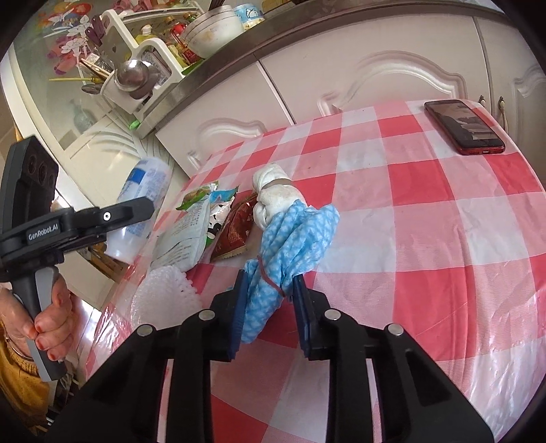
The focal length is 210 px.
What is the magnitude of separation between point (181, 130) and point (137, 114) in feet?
0.563

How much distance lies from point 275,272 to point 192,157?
548 mm

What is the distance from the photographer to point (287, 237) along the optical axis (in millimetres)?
126

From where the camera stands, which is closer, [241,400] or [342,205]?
[241,400]

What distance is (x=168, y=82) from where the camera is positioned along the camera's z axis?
36.4 centimetres

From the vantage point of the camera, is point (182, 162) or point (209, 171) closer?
point (209, 171)

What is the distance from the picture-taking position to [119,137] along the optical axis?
0.500m

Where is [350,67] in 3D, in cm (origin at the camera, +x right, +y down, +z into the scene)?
(13.1, -25.3, 25.5)

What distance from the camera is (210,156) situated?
1.678ft

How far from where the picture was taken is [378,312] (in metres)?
0.104

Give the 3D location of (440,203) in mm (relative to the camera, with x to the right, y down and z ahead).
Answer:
(131, -14, 122)

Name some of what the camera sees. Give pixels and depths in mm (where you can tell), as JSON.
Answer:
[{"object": "white knotted cloth", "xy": [276, 198], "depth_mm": 163}, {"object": "red phone", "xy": [464, 126]}, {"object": "table", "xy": [427, 211], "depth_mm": 125}, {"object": "red packet", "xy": [235, 232], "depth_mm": 195}]

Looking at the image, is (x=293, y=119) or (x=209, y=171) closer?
(x=293, y=119)

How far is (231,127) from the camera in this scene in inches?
17.31

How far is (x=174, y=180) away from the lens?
68.0 centimetres

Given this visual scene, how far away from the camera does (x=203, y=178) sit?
1.374 ft

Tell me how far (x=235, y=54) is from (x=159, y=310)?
1.289 feet
